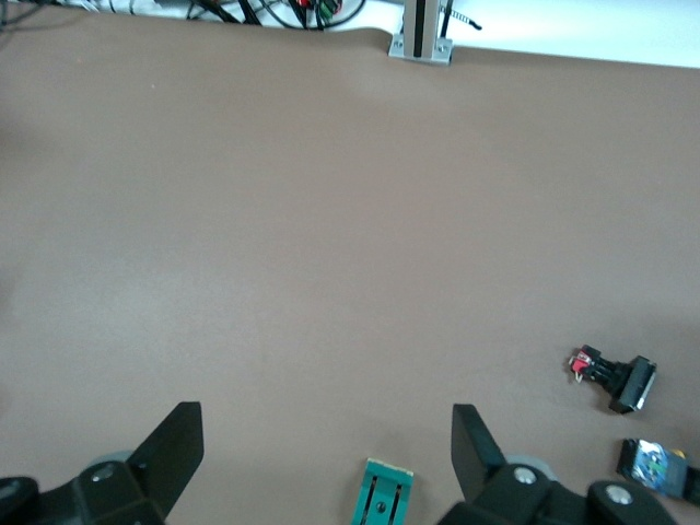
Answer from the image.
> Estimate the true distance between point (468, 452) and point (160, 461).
approximately 0.090 metres
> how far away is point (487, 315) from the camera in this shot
approximately 0.438 metres
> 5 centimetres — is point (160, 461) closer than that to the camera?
no
